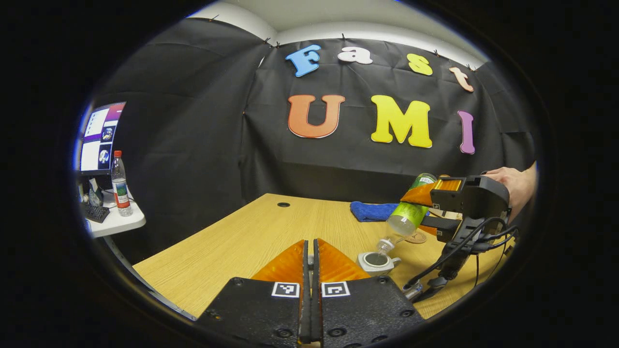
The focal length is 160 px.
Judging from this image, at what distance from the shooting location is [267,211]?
0.531 m

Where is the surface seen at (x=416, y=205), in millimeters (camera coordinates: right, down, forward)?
(167, 50, 198)

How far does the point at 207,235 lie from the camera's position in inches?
11.42

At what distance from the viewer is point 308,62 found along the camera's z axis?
745 mm

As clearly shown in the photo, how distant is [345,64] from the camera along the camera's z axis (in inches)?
27.11

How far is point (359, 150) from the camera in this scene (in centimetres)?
69.9

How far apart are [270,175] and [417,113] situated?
0.891 meters

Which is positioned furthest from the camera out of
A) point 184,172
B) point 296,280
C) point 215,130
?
point 215,130

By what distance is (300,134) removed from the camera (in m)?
0.766

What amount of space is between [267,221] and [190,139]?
564 millimetres

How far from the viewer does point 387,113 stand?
651 millimetres

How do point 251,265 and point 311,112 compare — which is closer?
point 251,265

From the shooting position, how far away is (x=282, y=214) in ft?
1.709

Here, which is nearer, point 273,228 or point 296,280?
point 296,280

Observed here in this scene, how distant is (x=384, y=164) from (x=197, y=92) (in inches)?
40.05

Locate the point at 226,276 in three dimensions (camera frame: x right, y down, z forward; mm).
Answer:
(-138, 187, 176)

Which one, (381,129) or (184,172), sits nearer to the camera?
(184,172)

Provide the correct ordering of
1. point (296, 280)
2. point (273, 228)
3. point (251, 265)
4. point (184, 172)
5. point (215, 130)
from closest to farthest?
1. point (296, 280)
2. point (251, 265)
3. point (273, 228)
4. point (184, 172)
5. point (215, 130)

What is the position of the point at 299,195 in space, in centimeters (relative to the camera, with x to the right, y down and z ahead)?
(-5.4, 10.4, 79.2)

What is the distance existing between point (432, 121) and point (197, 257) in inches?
42.45

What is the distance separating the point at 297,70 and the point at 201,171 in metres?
0.881

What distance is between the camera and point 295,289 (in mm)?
61

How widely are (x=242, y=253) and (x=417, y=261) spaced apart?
0.382m
